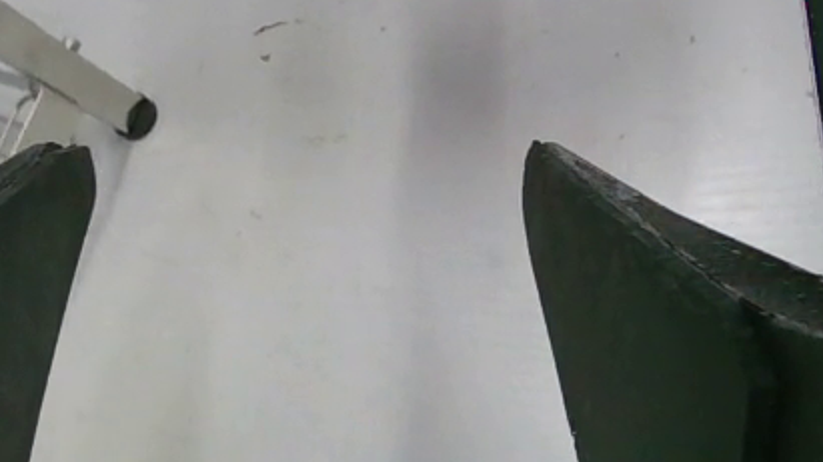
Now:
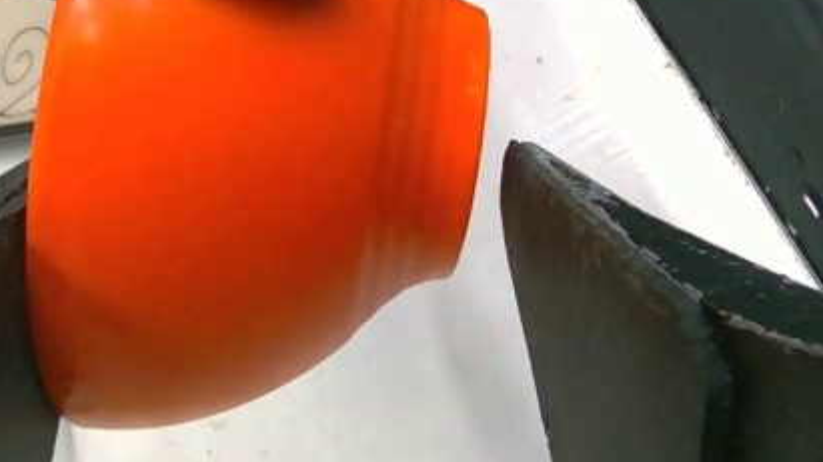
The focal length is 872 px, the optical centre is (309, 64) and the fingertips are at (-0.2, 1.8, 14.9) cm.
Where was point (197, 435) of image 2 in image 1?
[233, 214]
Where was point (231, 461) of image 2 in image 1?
[254, 248]
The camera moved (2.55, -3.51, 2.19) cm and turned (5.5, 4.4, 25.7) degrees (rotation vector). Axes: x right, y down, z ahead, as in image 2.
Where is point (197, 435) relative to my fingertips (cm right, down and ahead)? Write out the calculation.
Same point in image 1: (233, 214)
Lens distortion: small
Without the rotation = (233, 214) rotated by (-5.5, -4.4, -25.7) degrees = (259, 334)
Shift in y = 334 - 435 = -101 px
Pixels from centre = 334 - 64 = 270 px
Depth = (focal length · move down - pixels from centre · move ahead) / shift = (872 · (-3.51) - 270 · 2.19) / (-101) = (-3060.72 - 591.3) / (-101) = -3652.02 / (-101) = 36.2 cm
Right of the camera ≈ -4.7 cm
Down from the camera ≈ 15.5 cm
Offset = (right, down, depth) - fingertips = (-4.7, 15.5, 36.2) - (-0.2, 1.8, 14.9) = (-4.5, 13.7, 21.3) cm
If I closed now, would that point be between the fingertips? no
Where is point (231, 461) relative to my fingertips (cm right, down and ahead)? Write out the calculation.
Same point in image 1: (254, 248)
Lens distortion: small
Without the rotation = (254, 248) rotated by (-5.5, -4.4, -25.7) degrees = (293, 357)
Shift in y = 357 - 461 = -104 px
Pixels from centre = 357 - 64 = 293 px
Depth = (focal length · move down - pixels from centre · move ahead) / shift = (872 · (-3.51) - 293 · 2.19) / (-104) = (-3060.72 - 641.67) / (-104) = -3702.39 / (-104) = 35.6 cm
Right of the camera = (x - centre x) · depth / focal length = (231 - 309) · 35.6 / 872 = -3.2 cm
Down from the camera = (y - centre y) · depth / focal length = (461 - 64) · 35.6 / 872 = 16.2 cm
Offset = (right, down, depth) - fingertips = (-3.2, 16.2, 35.6) - (-0.2, 1.8, 14.9) = (-3.0, 14.4, 20.7) cm
If I closed now, would that point be between the fingertips? no
